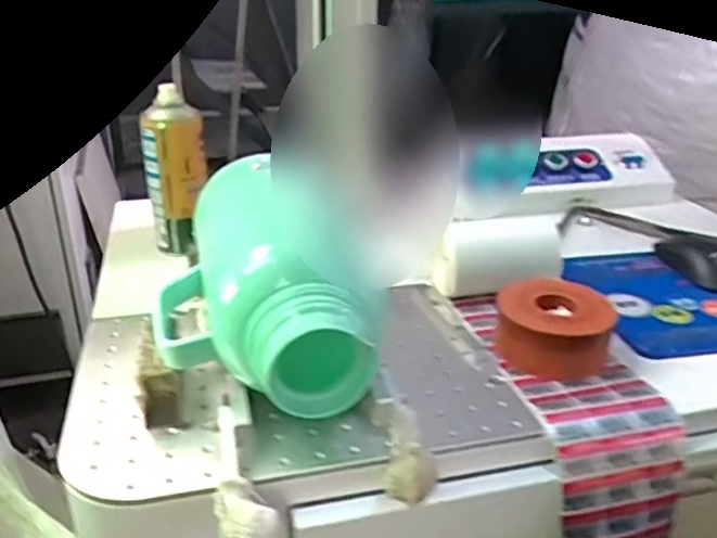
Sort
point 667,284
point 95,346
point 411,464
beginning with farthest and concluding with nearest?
point 667,284
point 95,346
point 411,464

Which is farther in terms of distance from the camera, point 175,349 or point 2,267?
point 2,267

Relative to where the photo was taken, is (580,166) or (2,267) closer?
(580,166)

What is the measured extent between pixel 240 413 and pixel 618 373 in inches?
12.77

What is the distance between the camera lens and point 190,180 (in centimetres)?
75.9

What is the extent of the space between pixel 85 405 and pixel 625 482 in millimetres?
419

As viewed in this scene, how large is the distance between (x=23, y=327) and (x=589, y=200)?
3.754 feet

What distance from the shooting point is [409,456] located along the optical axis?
441 millimetres

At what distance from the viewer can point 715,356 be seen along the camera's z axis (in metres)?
0.598

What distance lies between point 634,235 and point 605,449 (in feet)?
1.521

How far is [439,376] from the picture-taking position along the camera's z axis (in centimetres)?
56.2

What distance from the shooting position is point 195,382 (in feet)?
1.780

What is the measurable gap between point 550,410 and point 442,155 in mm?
429

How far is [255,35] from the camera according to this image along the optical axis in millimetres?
2157

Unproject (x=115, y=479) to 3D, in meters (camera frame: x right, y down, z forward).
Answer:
(-0.163, 0.141, 0.450)

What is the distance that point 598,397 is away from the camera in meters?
0.540

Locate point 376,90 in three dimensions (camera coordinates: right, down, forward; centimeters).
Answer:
(2.4, -23.1, 87.0)

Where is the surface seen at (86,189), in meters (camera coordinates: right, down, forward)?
(-0.645, -0.189, 1.590)

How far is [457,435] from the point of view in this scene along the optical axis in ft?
1.633

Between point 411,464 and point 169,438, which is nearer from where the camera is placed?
point 411,464

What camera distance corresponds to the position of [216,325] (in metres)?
0.470

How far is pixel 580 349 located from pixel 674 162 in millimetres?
1082

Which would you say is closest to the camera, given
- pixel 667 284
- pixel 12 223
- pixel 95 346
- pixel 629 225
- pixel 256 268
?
pixel 256 268
